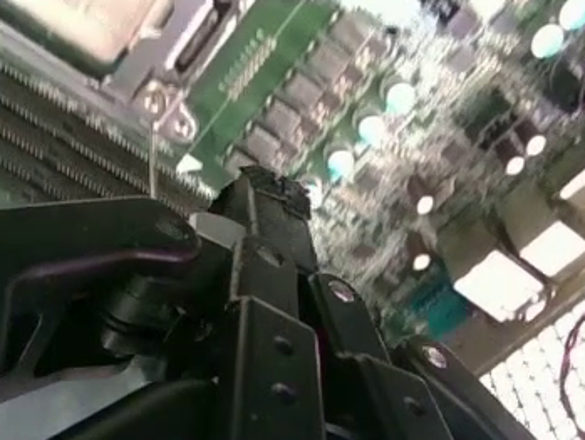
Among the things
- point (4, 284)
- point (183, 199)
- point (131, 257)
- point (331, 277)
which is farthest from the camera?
point (183, 199)

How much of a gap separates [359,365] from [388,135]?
0.122 meters

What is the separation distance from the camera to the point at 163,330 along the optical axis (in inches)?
4.31

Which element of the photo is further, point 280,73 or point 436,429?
point 280,73

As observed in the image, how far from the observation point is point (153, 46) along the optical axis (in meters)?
0.188

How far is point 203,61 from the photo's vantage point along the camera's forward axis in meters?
0.193

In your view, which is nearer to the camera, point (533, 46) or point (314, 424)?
point (314, 424)

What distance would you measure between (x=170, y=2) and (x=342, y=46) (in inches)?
1.94

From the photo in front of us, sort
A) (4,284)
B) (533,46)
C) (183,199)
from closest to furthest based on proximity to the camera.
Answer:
(4,284), (533,46), (183,199)

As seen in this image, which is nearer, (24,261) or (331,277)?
(24,261)

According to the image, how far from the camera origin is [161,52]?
190 mm

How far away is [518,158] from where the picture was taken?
203 mm

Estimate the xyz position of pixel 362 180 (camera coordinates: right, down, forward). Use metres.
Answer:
(0.022, -0.013, 0.219)

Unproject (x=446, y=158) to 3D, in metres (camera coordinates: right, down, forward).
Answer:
(0.048, -0.019, 0.216)

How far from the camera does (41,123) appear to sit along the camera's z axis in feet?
0.671

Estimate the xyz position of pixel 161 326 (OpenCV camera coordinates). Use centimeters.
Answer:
(-2.2, 1.8, 10.9)

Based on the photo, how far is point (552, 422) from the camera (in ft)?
0.605

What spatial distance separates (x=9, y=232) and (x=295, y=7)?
126 mm

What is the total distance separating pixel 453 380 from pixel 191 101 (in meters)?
0.124

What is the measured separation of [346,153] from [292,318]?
112mm

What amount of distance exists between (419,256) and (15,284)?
161 mm

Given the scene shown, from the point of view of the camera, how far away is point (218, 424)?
0.076 m

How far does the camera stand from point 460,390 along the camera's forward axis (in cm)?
11.1
